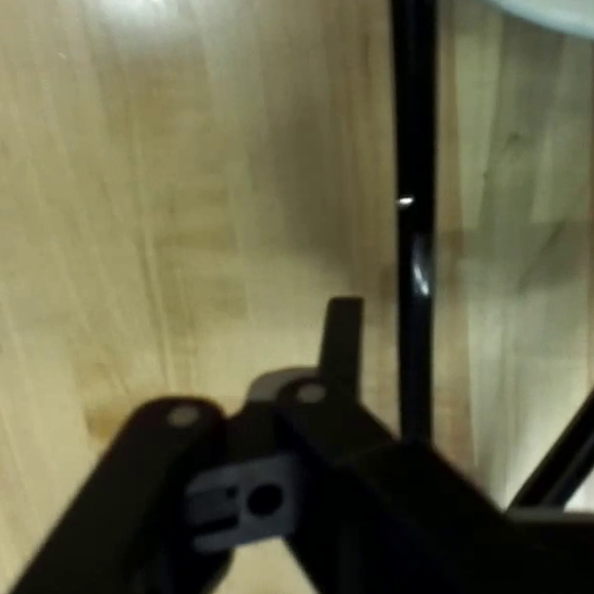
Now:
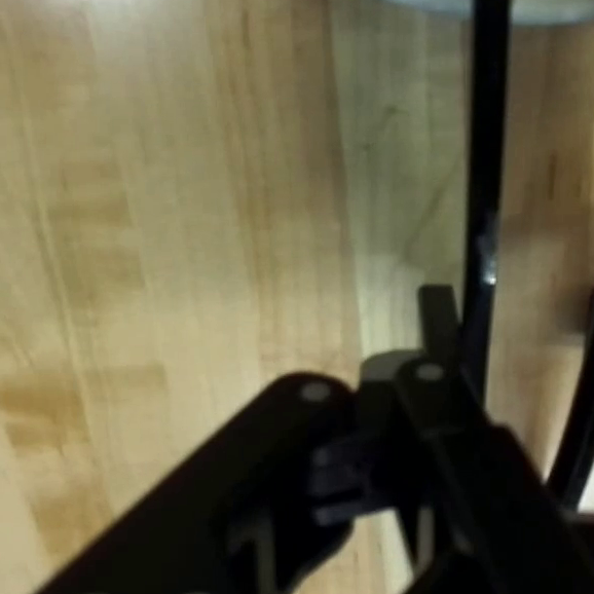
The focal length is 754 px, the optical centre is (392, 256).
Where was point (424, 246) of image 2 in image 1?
[541, 280]
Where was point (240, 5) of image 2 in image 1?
[361, 31]
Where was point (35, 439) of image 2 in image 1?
hidden
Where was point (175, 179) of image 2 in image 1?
[284, 207]
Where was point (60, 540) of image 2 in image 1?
hidden
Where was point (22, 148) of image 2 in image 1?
[130, 175]
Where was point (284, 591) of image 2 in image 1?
on the gripper
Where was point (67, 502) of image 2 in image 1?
hidden
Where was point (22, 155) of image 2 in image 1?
[130, 182]
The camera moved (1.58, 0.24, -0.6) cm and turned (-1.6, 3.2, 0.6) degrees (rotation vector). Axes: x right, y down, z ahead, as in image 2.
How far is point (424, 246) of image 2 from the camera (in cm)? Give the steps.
In image 1: (541, 280)
Lens distortion: small
With the camera's turn undone = (541, 280) rotated by (1.6, -3.2, -0.6) degrees = (498, 257)
Shift in x = 498 - 424 = 74 px
Pixels from centre = 498 - 392 = 106 px
Depth = (focal length × move right - pixels from centre × move ahead) / shift = (754 × 1.58 - 106 × (-0.6)) / 74 = (1191.32 - (-63.6)) / 74 = 1254.92 / 74 = 17.0 cm
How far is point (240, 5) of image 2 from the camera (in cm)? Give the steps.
In image 1: (361, 31)
Lens distortion: small
With the camera's turn undone = (361, 31) rotated by (1.6, -3.2, -0.6) degrees = (316, 7)
Shift in x = 316 - 240 = 76 px
Pixels from centre = 316 - 392 = -76 px
Depth = (focal length × move right - pixels from centre × move ahead) / shift = (754 × 1.58 - (-76) × (-0.6)) / 76 = (1191.32 - 45.6) / 76 = 1145.72 / 76 = 15.1 cm
